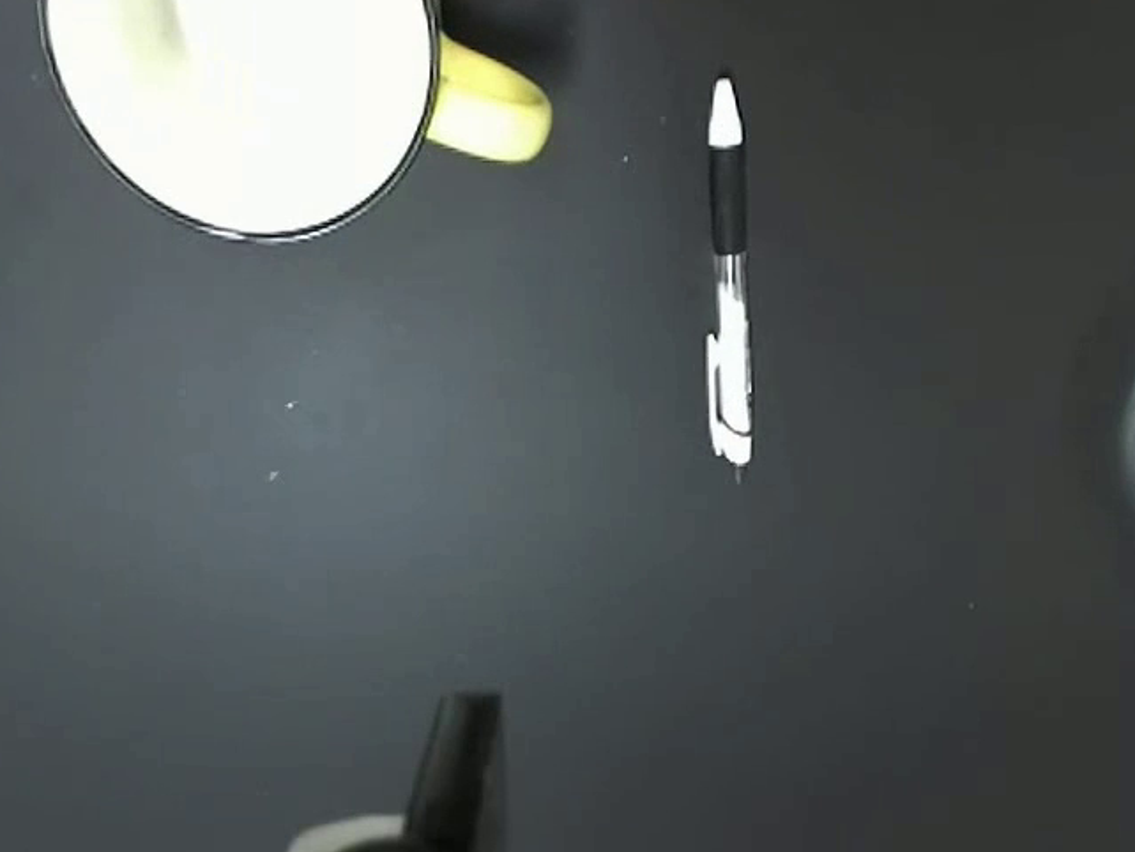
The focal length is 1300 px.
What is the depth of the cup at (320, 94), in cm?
34.6
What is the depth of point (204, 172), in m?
0.33
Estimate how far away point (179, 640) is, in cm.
50.1
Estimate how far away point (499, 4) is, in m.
0.39
